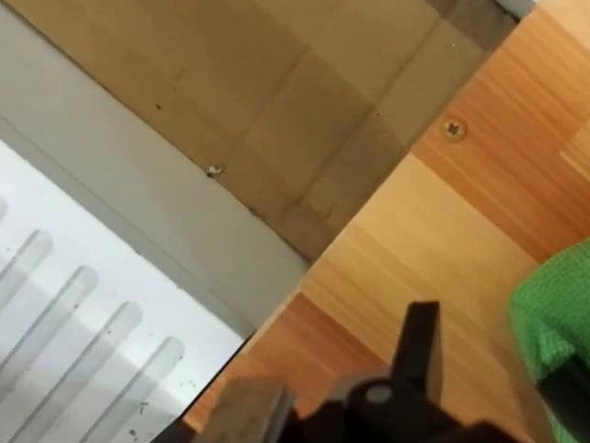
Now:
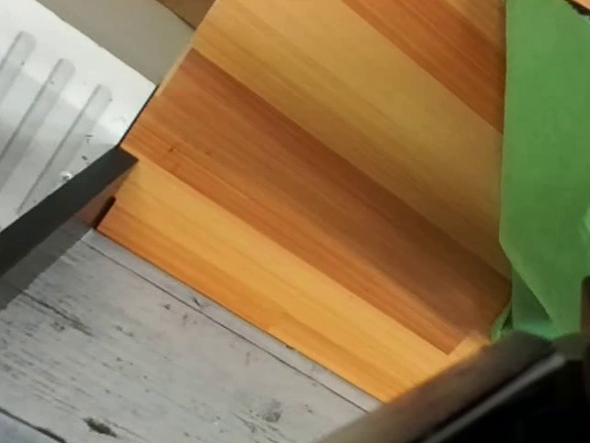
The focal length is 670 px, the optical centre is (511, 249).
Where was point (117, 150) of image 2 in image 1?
[178, 424]
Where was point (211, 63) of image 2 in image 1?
[315, 308]
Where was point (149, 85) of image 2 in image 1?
[235, 339]
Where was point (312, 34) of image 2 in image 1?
[462, 278]
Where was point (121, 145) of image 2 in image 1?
[184, 418]
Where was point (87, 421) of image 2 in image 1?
out of view
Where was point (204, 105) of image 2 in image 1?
[302, 367]
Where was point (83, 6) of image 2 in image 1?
[170, 232]
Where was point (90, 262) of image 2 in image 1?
out of view
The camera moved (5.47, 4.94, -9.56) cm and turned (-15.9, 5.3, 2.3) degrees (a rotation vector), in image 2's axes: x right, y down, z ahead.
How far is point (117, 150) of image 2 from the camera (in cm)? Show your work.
In image 1: (178, 424)
Lens distortion: small
Without the rotation = (178, 424) rotated by (15.9, -5.3, -2.3) degrees = (114, 253)
Shift in y = 253 - 150 = 103 px
Pixels from centre = 253 - 249 = 4 px
Depth = (focal length * move down - pixels from centre * move ahead) / shift = (670 * 4.94 - 4 * (-9.56)) / 103 = (3309.8 - (-38.24)) / 103 = 3348.04 / 103 = 32.5 cm
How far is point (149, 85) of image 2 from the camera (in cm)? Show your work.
In image 1: (235, 339)
Lens distortion: small
Without the rotation = (235, 339) rotated by (15.9, -5.3, -2.3) degrees = (160, 164)
Shift in y = 164 - 85 = 79 px
Pixels from centre = 164 - 249 = -85 px
Depth = (focal length * move down - pixels from centre * move ahead) / shift = (670 * 4.94 - (-85) * (-9.56)) / 79 = (3309.8 - 812.6) / 79 = 2497.2 / 79 = 31.6 cm
